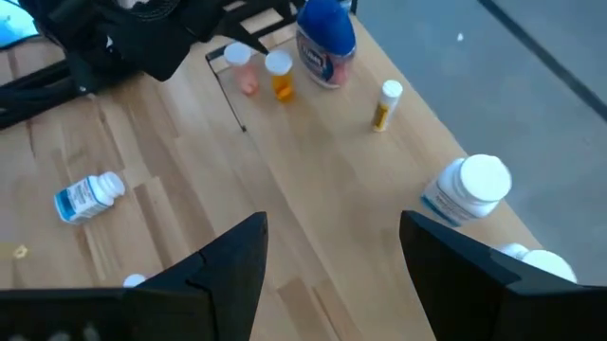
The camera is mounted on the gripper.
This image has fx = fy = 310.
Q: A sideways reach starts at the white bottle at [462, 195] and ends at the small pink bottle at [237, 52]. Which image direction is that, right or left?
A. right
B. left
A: B
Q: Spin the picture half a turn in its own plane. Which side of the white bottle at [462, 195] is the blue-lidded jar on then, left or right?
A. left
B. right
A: B
